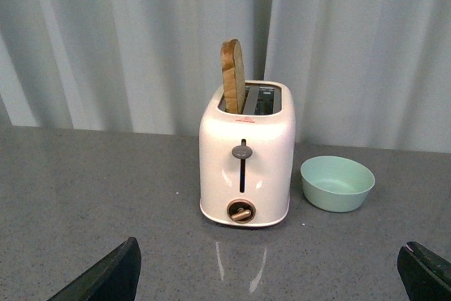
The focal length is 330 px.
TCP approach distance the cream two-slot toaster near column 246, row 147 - 27.6 cm
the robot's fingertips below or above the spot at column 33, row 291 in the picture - above
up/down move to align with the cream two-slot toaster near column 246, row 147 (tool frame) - 8.7 cm down
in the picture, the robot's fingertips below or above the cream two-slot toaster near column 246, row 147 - below
